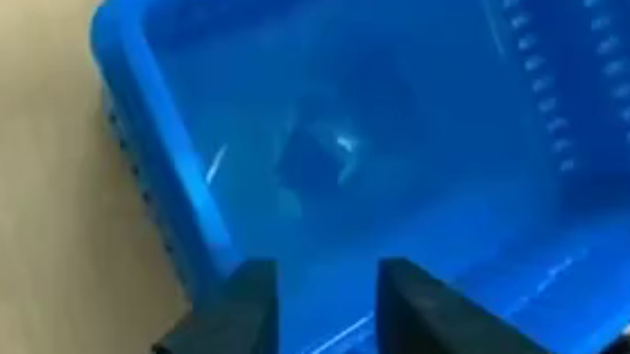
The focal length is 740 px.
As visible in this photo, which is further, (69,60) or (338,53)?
(338,53)

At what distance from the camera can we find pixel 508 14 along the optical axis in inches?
10.81

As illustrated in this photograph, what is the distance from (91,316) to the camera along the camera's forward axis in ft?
0.626

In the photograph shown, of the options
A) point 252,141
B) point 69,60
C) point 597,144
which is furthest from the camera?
point 597,144

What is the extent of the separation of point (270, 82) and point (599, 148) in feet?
0.438

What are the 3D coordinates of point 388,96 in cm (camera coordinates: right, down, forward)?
(2.5, -2.8, 25.3)

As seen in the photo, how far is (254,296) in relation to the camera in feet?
0.292

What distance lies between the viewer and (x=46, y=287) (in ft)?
0.605

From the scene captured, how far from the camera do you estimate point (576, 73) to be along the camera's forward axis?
276 mm

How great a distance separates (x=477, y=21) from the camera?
0.882 ft

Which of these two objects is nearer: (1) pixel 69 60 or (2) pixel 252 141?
(1) pixel 69 60

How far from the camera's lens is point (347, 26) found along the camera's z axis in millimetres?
242

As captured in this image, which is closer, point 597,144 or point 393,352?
point 393,352

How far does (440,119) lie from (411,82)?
0.018 meters

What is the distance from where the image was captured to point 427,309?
0.283 feet

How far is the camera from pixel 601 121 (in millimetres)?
278

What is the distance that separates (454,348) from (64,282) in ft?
0.450

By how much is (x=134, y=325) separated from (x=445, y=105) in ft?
0.439

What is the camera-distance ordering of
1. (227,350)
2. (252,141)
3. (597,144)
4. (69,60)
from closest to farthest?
1. (227,350)
2. (69,60)
3. (252,141)
4. (597,144)

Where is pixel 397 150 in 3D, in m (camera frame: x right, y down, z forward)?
(0.028, -0.009, 0.256)

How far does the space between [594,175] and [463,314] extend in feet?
0.731

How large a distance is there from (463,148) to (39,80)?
151mm

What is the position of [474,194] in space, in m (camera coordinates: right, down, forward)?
(0.058, 0.006, 0.274)
